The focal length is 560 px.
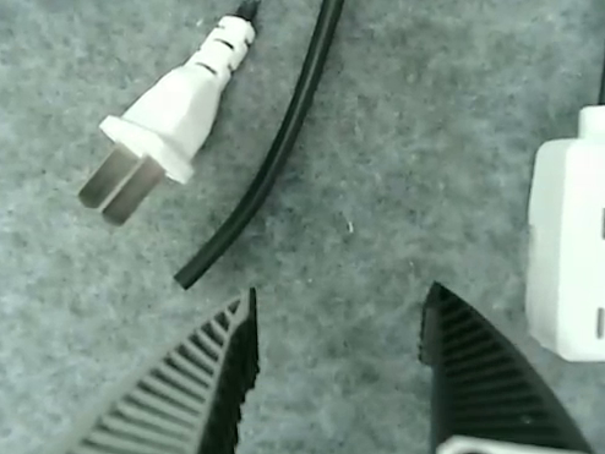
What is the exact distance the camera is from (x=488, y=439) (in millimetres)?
75

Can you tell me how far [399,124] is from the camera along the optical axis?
0.395 feet

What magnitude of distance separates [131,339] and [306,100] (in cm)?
6.4

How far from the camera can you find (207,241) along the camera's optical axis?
119 mm

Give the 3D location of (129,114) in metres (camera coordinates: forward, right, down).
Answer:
(0.108, -0.034, -0.022)

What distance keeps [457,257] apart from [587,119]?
39 millimetres

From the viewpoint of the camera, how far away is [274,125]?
4.66 inches

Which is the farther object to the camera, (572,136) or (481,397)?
(572,136)

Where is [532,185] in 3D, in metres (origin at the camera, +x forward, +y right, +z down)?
(0.124, 0.051, -0.009)

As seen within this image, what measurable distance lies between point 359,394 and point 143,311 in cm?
5.2

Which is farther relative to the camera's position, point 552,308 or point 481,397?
point 552,308

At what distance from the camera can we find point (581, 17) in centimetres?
11.8

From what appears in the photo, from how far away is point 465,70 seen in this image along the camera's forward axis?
119mm

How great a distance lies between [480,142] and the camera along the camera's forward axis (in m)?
0.122

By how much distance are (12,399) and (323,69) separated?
0.320 feet

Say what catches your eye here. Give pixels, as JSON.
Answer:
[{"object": "black cord", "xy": [295, 122]}]

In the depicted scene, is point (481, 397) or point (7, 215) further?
point (7, 215)

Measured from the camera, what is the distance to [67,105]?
114mm
